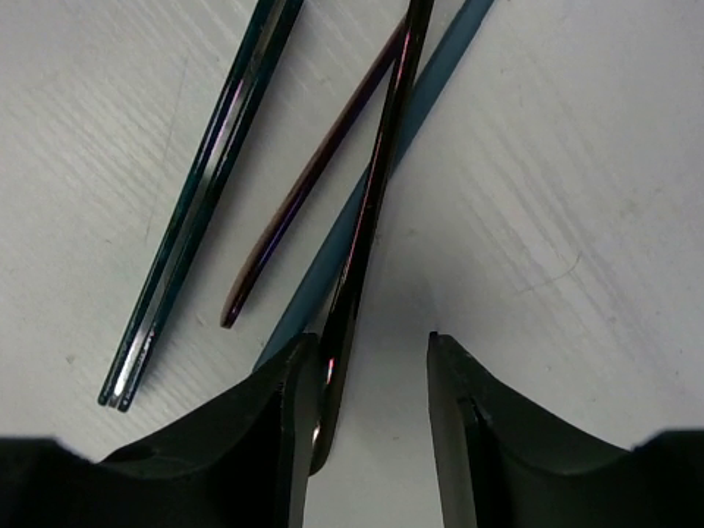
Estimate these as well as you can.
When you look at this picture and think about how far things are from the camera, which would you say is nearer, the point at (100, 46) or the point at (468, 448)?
The point at (468, 448)
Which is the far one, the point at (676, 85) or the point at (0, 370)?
The point at (0, 370)
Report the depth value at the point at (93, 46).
5.0 inches
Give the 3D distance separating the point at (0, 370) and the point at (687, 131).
7.3 inches
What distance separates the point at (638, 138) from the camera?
5.1 inches
